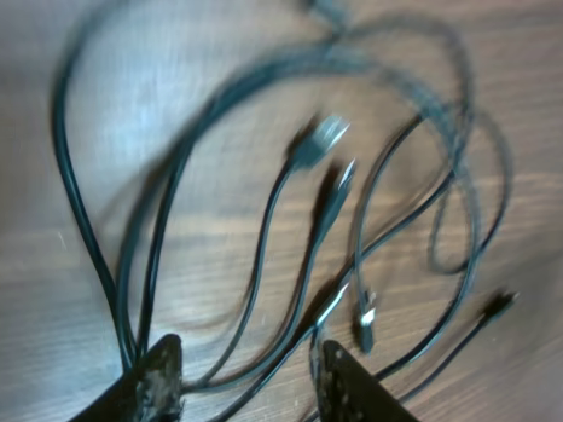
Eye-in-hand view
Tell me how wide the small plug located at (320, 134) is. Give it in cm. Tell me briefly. Width-wise, the small plug located at (320, 134) comes in at 1.9 cm.
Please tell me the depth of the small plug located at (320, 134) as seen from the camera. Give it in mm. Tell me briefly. The range from the camera to the small plug located at (320, 134) is 215 mm.
